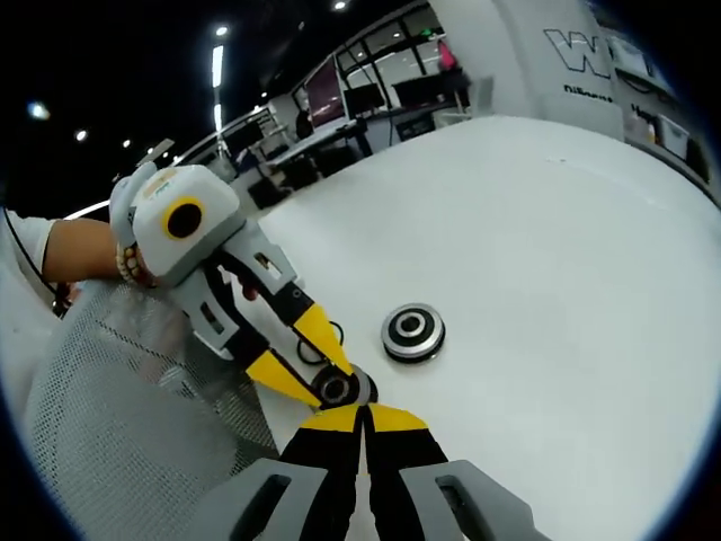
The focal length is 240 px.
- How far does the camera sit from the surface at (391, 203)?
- 32.9 cm
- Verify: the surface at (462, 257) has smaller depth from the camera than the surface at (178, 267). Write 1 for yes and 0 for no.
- 0
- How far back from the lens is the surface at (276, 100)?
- 349.7 cm
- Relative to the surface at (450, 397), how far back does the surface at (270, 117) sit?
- 351.3 cm
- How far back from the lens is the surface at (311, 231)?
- 35.1 cm
